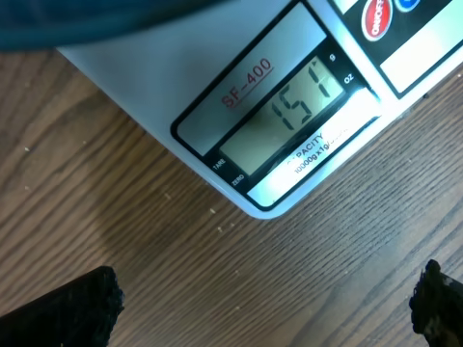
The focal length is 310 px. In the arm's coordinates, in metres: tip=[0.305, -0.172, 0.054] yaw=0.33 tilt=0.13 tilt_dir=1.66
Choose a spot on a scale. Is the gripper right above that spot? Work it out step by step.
Scale: at (264, 85)
Going straight down, the gripper lands at: (268, 215)
Gap right in the image ≈ -0.001 m
Gap up in the image ≈ 0.056 m
Image right, in the arm's axes = (cos(yaw), sin(yaw)) = (cos(0.33), sin(0.33)) = (0.946, 0.324)
Image up, in the arm's axes = (-sin(yaw), cos(yaw)) = (-0.324, 0.946)
Move = gap right × image right + gap up × image up = -0.001 × (0.946, 0.324) + 0.056 × (-0.324, 0.946) = (-0.019, 0.053) m
Target = tip + move = (0.305, -0.172) + (-0.019, 0.053) = (0.286, -0.119) m
Length of the move = √((-0.019)² + 0.053²) = 0.056 m
Lined up (within 0.02 m)? 0.056 ≥ 0.02, so no
